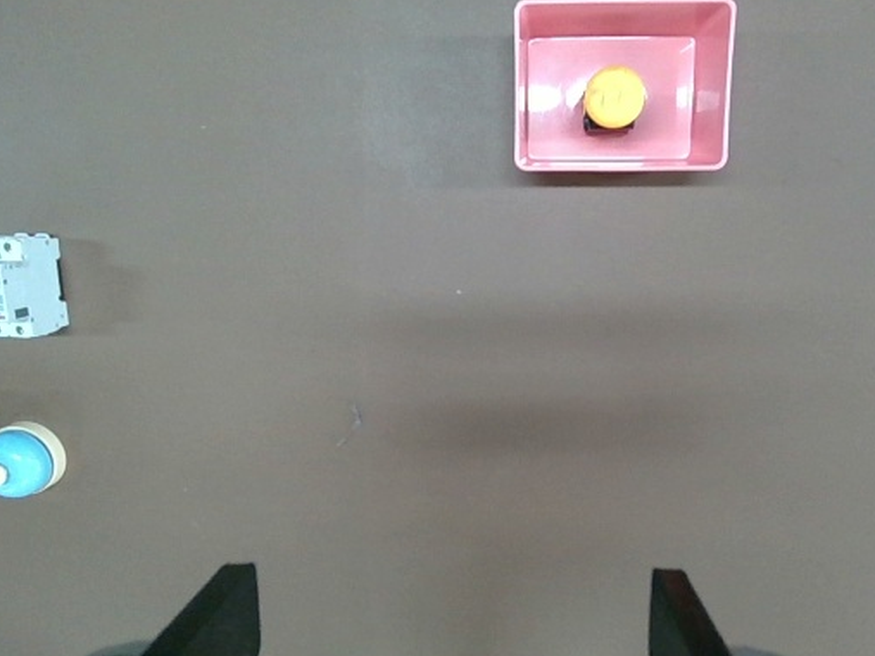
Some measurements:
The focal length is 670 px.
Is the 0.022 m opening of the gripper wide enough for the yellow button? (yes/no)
no

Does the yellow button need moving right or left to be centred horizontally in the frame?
left

